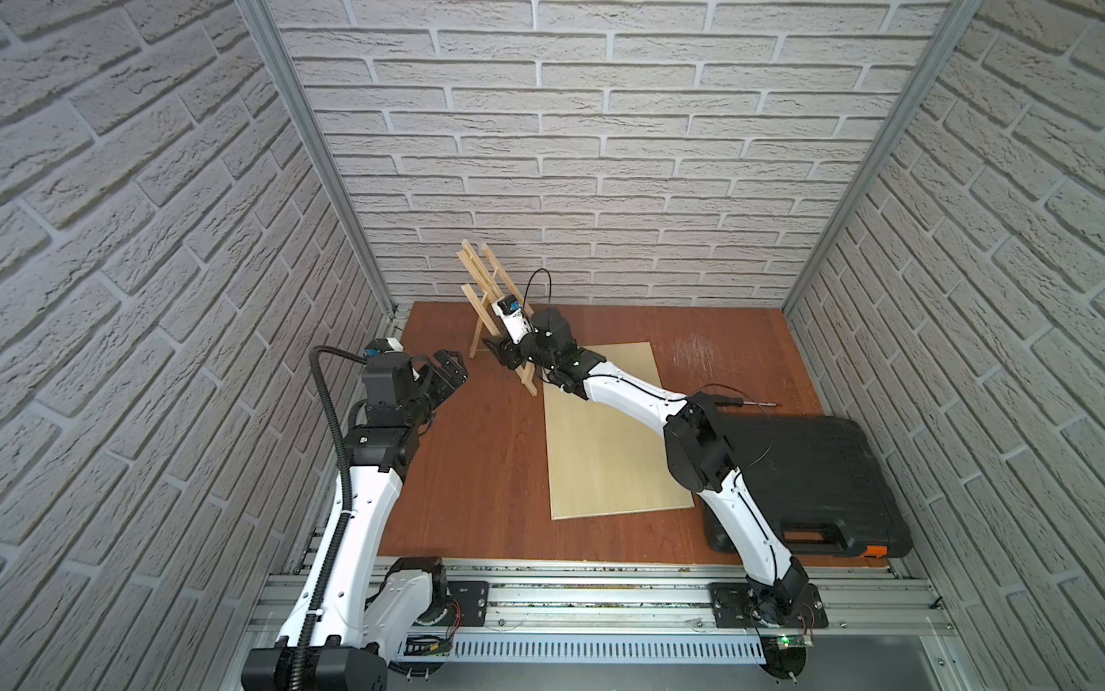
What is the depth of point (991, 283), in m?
0.659
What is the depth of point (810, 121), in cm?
86.1
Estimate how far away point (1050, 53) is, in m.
0.577
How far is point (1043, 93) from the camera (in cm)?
58.6
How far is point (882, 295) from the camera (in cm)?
89.2
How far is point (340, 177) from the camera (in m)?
0.949
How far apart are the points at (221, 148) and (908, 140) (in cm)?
123.9
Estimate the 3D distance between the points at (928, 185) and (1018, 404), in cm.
42.4
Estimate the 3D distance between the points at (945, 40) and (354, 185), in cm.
119.5
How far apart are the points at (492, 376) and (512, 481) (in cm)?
28.2
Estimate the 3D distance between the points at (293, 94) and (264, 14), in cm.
12.1
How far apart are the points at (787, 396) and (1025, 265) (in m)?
0.515
